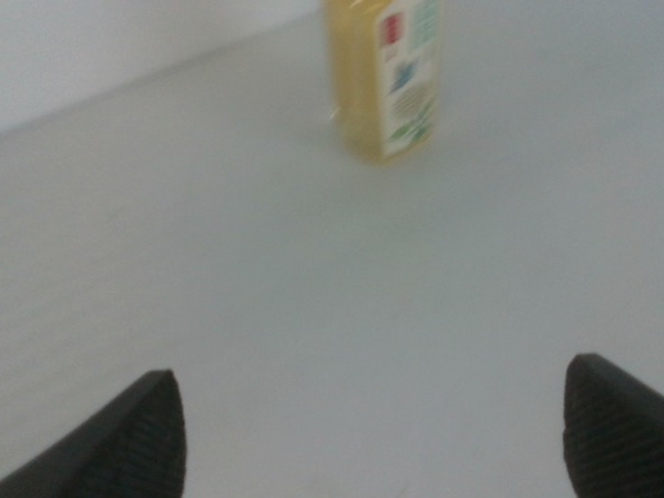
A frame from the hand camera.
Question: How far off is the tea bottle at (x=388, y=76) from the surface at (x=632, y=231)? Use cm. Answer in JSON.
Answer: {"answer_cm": 18.1}

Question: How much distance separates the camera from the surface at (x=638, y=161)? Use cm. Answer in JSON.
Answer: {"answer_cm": 41.9}

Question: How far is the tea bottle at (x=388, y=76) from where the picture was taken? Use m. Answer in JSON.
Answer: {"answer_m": 0.365}

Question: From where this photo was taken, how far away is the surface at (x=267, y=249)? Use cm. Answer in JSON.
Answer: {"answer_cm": 41.6}

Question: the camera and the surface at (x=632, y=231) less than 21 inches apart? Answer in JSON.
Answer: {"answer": true}

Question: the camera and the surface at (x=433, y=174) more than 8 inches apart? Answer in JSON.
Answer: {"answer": true}

